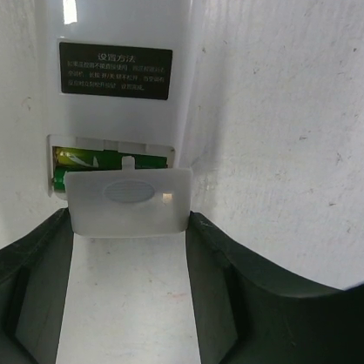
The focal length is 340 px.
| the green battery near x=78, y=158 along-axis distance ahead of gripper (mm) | 8 |
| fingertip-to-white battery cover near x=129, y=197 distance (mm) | 19 |
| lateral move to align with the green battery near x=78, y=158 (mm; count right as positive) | -19 |
